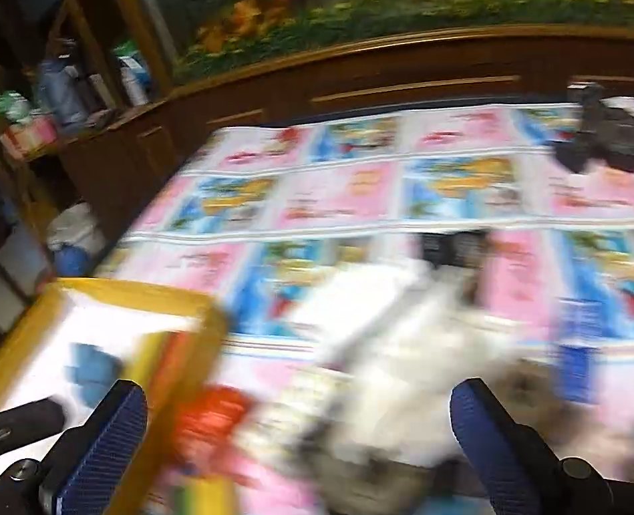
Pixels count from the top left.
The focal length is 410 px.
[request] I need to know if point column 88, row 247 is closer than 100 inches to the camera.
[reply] yes
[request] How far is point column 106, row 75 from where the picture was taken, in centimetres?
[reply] 142.3 centimetres
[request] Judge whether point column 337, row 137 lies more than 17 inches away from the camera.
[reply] yes
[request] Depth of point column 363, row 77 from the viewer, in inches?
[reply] 48.2 inches
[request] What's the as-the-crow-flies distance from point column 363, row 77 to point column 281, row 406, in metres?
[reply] 1.194 metres
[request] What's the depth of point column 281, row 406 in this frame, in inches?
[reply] 10.0 inches
